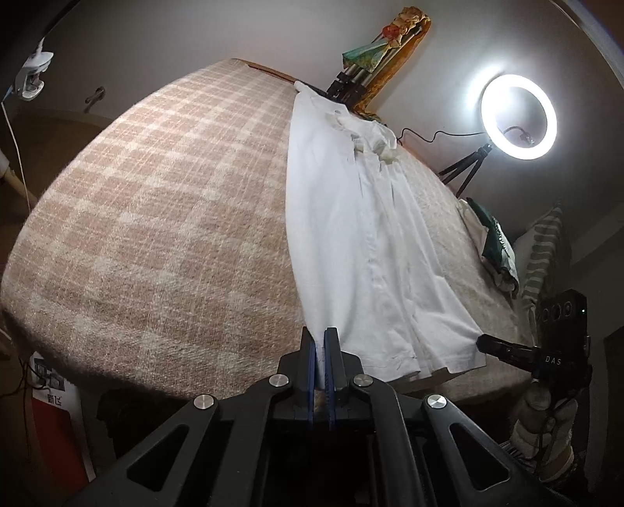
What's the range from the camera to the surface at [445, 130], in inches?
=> 20.8 inches
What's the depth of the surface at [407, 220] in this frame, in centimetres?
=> 29.6 centimetres
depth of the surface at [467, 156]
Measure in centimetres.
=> 54.6 centimetres
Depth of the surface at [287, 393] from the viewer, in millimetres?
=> 73 millimetres
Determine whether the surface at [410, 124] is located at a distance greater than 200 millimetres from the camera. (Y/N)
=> Y
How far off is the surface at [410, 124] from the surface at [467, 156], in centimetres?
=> 19.9 centimetres
